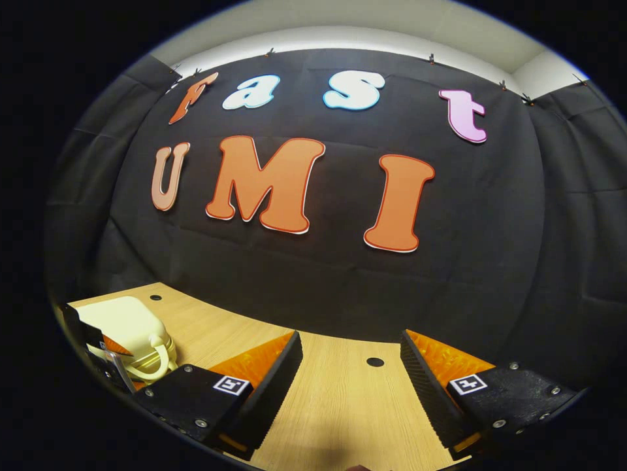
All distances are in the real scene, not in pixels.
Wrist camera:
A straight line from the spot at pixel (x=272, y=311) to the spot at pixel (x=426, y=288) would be 19.9 inches long.
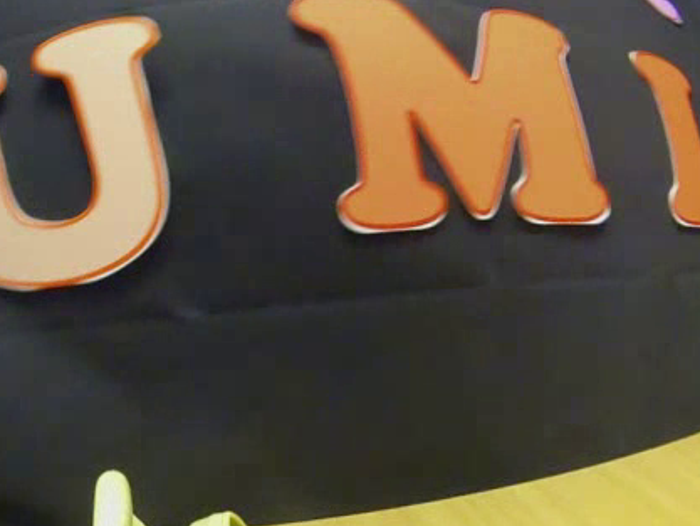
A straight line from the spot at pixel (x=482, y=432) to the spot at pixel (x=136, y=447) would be 17.6 inches long.
